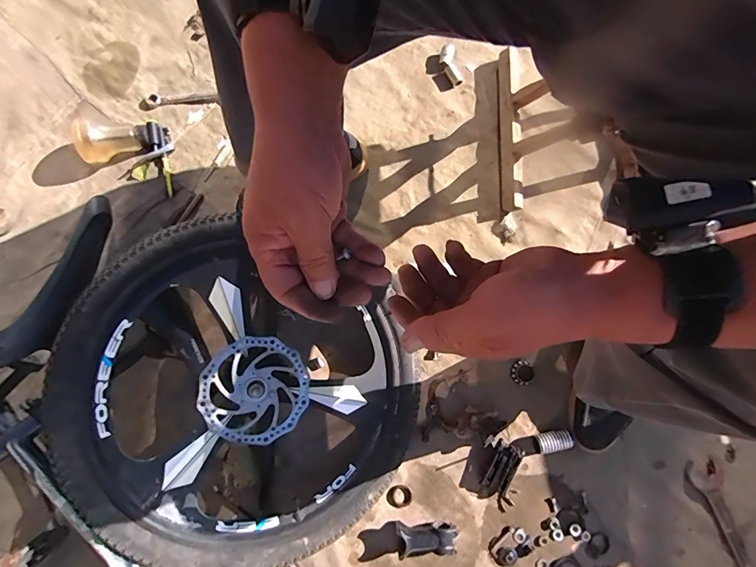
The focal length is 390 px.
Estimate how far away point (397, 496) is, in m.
0.684
